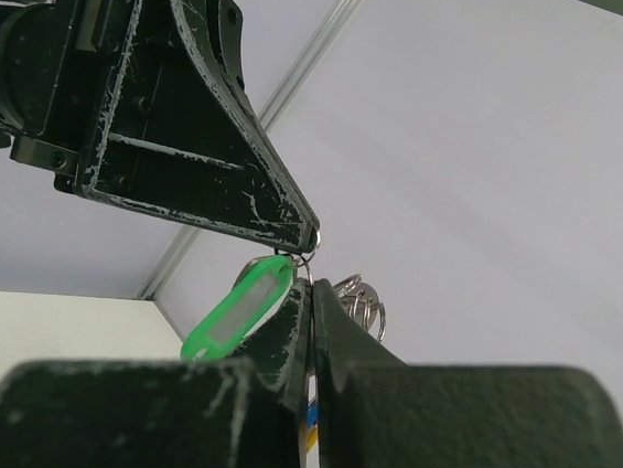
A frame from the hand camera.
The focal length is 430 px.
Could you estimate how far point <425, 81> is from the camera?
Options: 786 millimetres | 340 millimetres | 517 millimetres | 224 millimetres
786 millimetres
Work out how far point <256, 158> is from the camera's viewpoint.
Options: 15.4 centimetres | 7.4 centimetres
15.4 centimetres
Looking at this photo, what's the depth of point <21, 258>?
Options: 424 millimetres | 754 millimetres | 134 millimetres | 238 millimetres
754 millimetres
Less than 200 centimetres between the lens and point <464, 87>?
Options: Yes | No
Yes
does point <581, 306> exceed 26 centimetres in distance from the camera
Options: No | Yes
Yes
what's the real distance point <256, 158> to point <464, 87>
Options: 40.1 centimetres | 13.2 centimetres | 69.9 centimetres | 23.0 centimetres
69.9 centimetres
